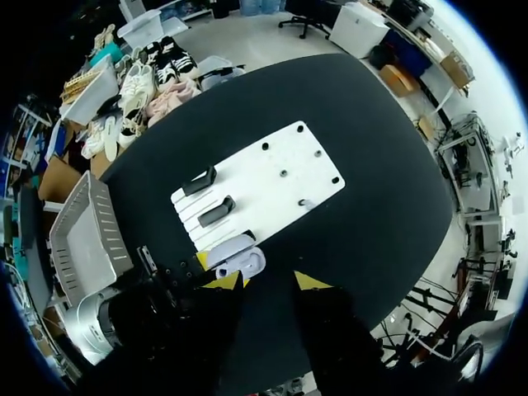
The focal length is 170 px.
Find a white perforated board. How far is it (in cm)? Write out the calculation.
Position in the image: (266, 194)
Edges: (235, 154), (279, 230)
Size in the image = √((279 − 235)² + (230 − 154)²) = 88 px
Physical size ≈ 15.9 cm
Distance from the camera = focal length × physical size / size in the image = 170 × 15.9 / 88 = 30.7 cm
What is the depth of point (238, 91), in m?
0.328
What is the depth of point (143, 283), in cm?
13.8
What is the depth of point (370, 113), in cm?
34.5
